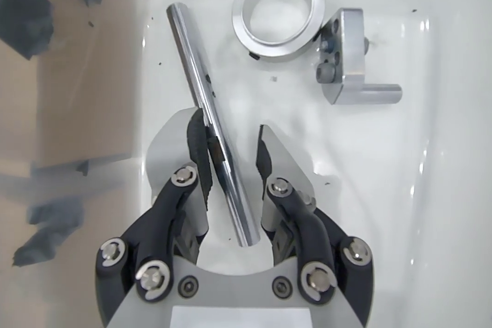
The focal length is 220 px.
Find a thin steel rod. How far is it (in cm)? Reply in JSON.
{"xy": [206, 87], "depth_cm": 13.1}
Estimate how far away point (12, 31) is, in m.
0.086
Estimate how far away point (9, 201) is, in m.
0.090
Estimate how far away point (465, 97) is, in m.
0.102
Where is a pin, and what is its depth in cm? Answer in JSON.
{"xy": [350, 64], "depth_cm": 9.6}
